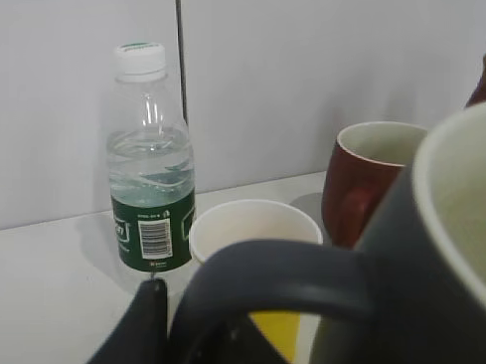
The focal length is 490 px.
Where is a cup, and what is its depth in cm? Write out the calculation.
Location: (373, 150)
Edges: (324, 222), (392, 122)
Span in pixels = √((392 − 324)² + (222 − 122)²) = 121 px
Actual span ≈ 9.6 cm
Depth = focal length × actual span ÷ span in pixels = 490 × 9.6 ÷ 121 = 38.9 cm
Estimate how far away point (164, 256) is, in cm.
32.8
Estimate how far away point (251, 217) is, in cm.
29.8
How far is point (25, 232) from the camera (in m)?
0.433
